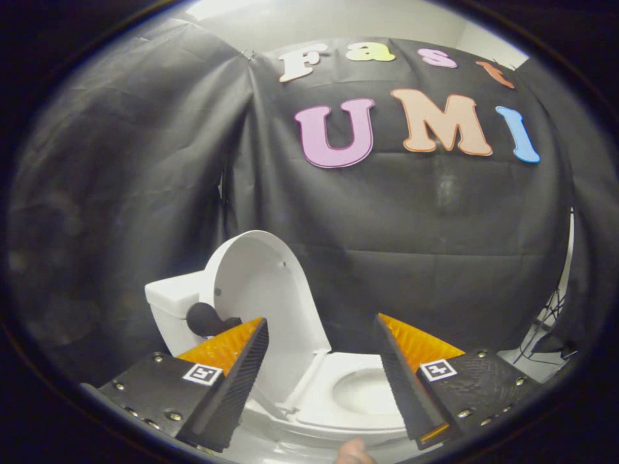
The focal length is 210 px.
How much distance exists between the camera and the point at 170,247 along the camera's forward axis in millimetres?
548

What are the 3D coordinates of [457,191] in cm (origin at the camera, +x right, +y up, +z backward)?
(48.8, 16.4, -56.8)

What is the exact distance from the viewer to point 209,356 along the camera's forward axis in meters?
0.089

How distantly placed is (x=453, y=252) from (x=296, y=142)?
0.760 m

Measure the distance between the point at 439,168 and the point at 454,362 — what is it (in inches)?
28.18

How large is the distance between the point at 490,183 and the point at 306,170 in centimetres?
69.0

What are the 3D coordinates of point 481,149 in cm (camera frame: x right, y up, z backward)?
(59.6, 34.6, -50.5)

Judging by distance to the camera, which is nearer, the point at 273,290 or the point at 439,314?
the point at 273,290

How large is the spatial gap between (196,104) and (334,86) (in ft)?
1.935

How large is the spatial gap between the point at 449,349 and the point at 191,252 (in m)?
0.691

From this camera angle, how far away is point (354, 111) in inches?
26.98

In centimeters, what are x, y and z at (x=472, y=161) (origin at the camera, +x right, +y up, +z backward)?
(55.2, 29.0, -52.9)

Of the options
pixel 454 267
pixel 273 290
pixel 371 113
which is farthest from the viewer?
pixel 371 113

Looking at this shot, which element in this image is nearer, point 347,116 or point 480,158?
point 480,158

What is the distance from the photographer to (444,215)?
23.34 inches

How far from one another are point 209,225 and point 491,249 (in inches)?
38.07

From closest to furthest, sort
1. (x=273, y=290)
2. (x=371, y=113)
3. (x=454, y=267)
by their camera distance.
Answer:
1. (x=273, y=290)
2. (x=454, y=267)
3. (x=371, y=113)

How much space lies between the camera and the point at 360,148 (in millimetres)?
699

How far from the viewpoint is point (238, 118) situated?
768 mm

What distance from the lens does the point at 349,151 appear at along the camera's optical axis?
71.9 cm

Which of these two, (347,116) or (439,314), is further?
(347,116)

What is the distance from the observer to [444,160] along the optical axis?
0.575 metres

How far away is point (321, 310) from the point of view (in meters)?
0.769
